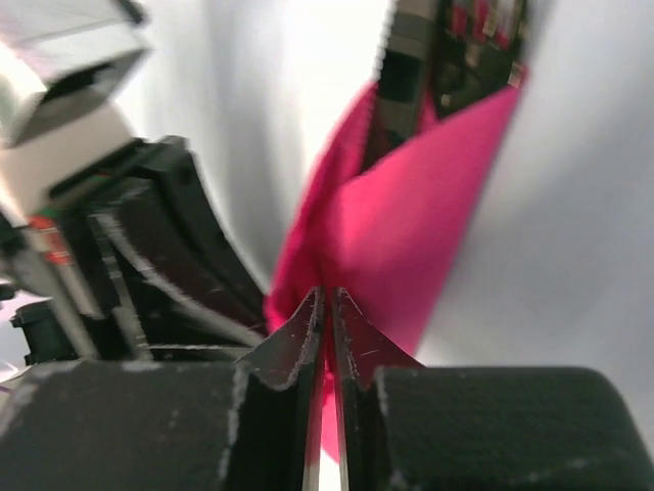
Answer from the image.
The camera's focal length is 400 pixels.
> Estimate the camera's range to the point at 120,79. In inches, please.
Around 5.8 in.
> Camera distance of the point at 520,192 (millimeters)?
104 mm, roughly.
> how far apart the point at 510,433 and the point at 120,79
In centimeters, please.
approx 16.9 cm
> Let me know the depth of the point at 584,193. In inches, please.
Depth: 3.6 in.
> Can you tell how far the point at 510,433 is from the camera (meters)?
Close to 0.031 m.
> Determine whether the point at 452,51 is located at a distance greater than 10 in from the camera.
nope
